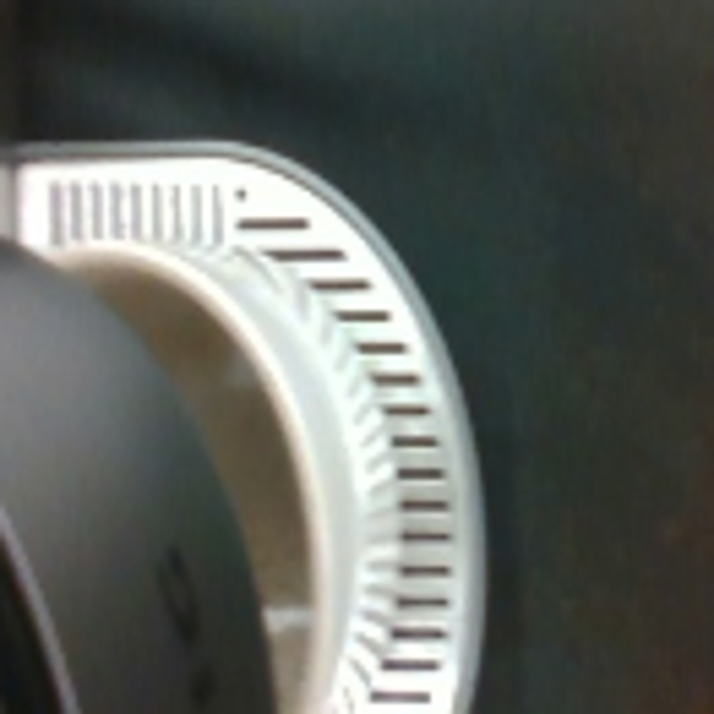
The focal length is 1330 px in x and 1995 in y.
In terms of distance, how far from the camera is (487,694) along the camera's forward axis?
38.2 cm

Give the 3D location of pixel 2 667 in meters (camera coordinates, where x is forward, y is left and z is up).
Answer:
(0.130, 0.033, -0.020)

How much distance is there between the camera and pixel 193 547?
16.7cm

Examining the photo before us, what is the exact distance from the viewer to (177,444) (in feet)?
0.573

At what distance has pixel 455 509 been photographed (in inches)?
14.09

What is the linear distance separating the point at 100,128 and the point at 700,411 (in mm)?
181

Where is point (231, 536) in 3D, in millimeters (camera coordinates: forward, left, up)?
(183, 17, -16)

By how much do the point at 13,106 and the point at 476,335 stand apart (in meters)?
0.138

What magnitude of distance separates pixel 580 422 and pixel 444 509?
1.84 inches

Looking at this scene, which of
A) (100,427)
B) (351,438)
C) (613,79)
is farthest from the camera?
(613,79)

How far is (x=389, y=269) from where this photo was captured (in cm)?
36.2

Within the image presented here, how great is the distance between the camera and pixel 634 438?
1.231ft

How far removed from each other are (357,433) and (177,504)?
0.186 metres

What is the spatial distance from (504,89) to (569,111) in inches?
0.75

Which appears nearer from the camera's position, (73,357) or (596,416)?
(73,357)

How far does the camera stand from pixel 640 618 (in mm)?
375

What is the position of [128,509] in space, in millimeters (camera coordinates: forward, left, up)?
(154, 26, -12)

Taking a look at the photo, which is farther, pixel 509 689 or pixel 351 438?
pixel 509 689

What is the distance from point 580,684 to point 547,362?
0.202 ft

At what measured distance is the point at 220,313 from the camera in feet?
1.012

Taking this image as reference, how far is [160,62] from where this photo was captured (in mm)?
395

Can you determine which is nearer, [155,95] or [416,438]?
[416,438]

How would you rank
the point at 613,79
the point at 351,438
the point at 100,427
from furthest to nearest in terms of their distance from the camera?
the point at 613,79, the point at 351,438, the point at 100,427
